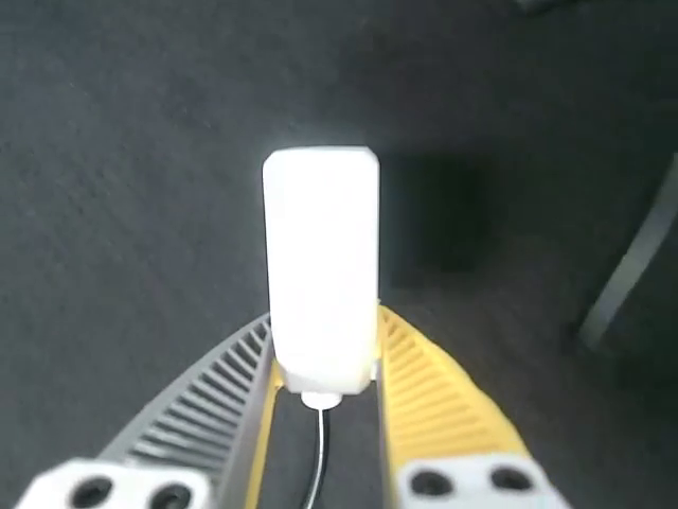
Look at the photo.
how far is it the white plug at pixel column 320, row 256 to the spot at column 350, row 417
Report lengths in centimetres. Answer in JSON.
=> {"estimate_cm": 7.3}
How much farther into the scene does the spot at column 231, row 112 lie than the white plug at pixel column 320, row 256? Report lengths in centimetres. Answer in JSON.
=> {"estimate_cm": 3.6}
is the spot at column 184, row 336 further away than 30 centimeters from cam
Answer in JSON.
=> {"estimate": false}
